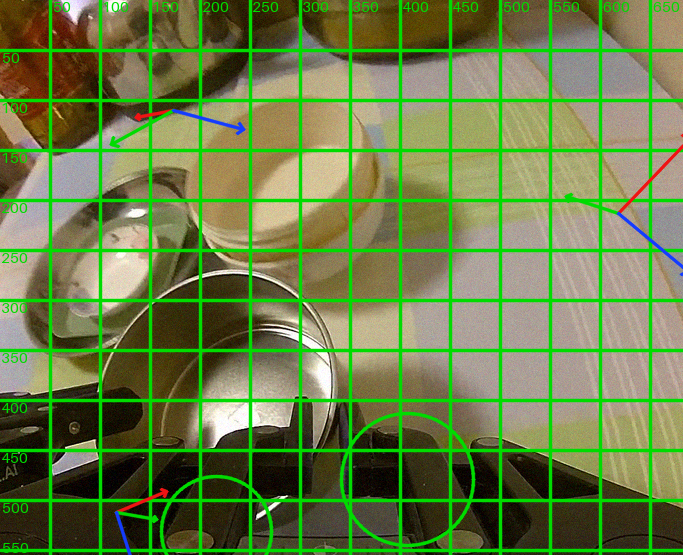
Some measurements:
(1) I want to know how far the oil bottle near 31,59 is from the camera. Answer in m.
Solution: approximately 0.489 m
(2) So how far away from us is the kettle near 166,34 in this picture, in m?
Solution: approximately 0.490 m
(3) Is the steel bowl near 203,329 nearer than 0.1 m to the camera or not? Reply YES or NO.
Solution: NO
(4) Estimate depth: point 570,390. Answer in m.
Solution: approximately 0.232 m
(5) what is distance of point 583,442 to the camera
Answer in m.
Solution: approximately 0.212 m
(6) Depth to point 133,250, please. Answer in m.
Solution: approximately 0.404 m
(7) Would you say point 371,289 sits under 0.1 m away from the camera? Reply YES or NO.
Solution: NO
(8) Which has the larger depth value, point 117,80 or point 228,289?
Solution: point 117,80
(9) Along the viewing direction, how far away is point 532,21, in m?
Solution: approximately 0.474 m
